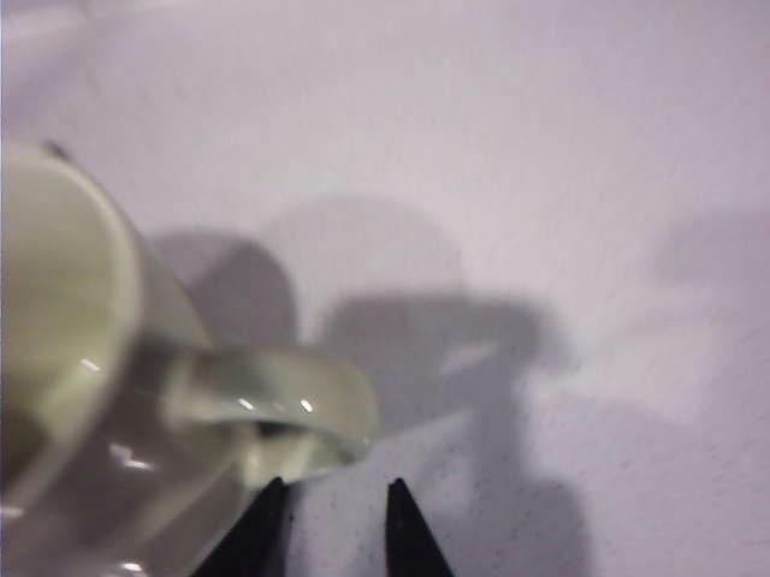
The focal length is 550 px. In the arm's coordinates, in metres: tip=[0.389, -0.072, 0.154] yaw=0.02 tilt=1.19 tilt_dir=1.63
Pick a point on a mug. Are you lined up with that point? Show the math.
Mug: pixel (146, 429)
Spot straight below the gripper: (385, 573)
Gap right in the image ≈ -0.037 m
Gap up in the image ≈ 0.012 m
Image right, in the arm's axes = (cos(yaw), sin(yaw)) = (cos(0.02), sin(0.02)) = (1.000, 0.020)
Image up, in the arm's axes = (-sin(yaw), cos(yaw)) = (-0.020, 1.000)
Move = gap right × image right + gap up × image up = -0.037 × (1.000, 0.020) + 0.012 × (-0.020, 1.000) = (-0.037, 0.011) m
New position = tip + move = (0.389, -0.072) + (-0.037, 0.011) = (0.352, -0.061) m
Distance to move = √((-0.037)² + 0.011²) = 0.039 m
Lined up (within 0.02 m)? 0.039 ≥ 0.02, so no
